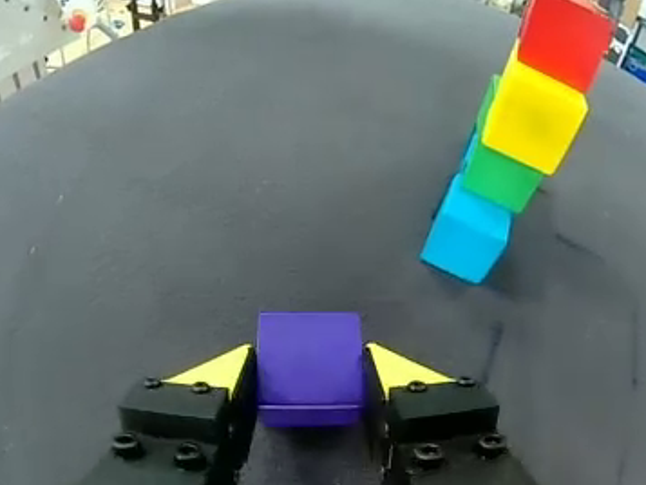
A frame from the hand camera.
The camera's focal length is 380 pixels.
3D dist pixel <210, 444> to the purple cube @ <310, 366>	38mm
more distant: the purple cube @ <310, 366> or pixel <335, 198>	pixel <335, 198>
nearer to lens (pixel <93, 136> / pixel <330, 236>)	pixel <330, 236>
camera-to-pixel <210, 444> distance	65mm
measured depth of pixel <301, 247>	164mm
pixel <529, 22> camera range	101mm
